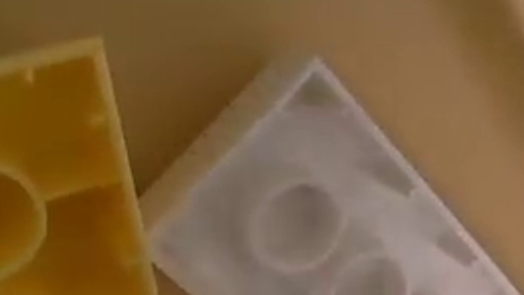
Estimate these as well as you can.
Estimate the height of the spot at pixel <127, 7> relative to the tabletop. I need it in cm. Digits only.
0.0
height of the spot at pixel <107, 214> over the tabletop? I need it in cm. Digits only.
2.0
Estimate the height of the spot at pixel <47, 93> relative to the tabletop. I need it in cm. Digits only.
2.1
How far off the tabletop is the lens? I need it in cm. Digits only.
10.2
